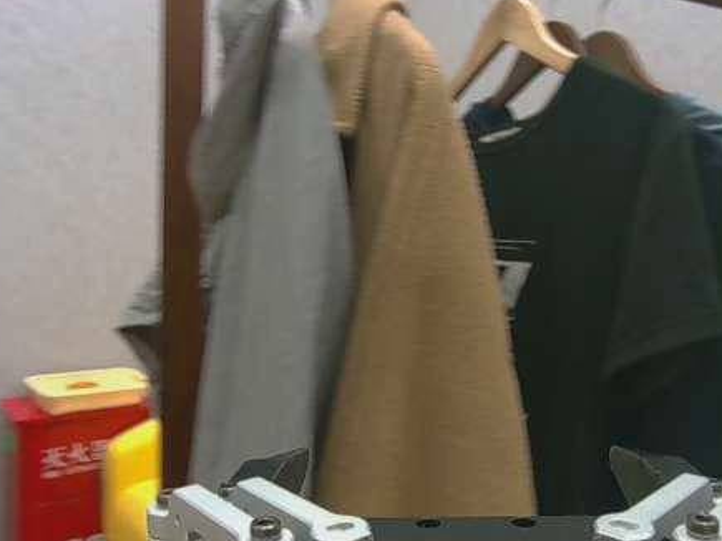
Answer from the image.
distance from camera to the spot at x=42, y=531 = 1.26 m
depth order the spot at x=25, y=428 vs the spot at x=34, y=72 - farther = the spot at x=34, y=72
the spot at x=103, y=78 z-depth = 1.66 m
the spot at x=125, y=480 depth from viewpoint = 1.19 m
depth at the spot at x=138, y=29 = 1.68 m
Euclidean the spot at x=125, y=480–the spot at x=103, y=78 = 1.08 m
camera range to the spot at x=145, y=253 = 1.71 m
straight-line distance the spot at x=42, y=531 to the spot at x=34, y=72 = 1.14 m
